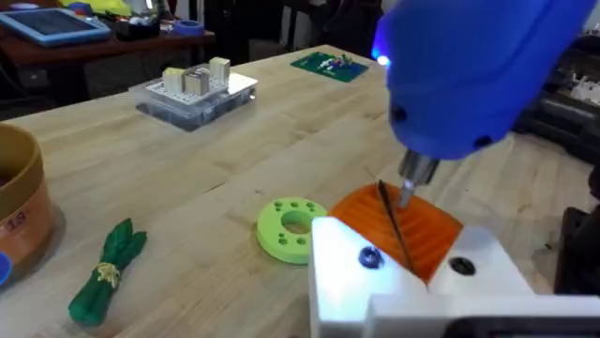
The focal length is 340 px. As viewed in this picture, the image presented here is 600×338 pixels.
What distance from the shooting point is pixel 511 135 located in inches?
26.37

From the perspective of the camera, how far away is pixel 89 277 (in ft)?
0.98

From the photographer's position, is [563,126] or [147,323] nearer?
[147,323]

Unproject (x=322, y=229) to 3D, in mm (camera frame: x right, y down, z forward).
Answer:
(9, 21, 129)

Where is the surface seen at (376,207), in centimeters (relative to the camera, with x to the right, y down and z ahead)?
(3.3, 1.4, 14.3)

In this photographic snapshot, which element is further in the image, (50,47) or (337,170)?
(50,47)

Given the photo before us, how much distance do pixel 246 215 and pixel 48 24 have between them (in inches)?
43.09

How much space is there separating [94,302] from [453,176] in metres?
0.47

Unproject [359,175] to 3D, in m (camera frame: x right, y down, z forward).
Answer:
(0.088, 0.004, 0.484)

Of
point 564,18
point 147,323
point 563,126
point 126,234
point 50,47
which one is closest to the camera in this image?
point 564,18

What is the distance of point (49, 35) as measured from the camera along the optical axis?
98.3cm

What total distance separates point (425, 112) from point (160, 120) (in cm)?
50.6

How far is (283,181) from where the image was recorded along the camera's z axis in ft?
1.47

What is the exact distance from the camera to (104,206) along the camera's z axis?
1.211 feet

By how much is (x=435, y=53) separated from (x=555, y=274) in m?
0.41

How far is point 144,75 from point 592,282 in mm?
2771

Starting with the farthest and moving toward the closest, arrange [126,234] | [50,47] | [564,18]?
[50,47], [126,234], [564,18]

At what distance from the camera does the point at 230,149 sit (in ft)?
1.62

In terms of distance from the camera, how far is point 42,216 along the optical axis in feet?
0.98

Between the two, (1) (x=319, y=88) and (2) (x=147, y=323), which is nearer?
(2) (x=147, y=323)

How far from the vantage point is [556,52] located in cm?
7.9

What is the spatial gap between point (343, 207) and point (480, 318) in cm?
7.0

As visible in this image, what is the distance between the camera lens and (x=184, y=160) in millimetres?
457
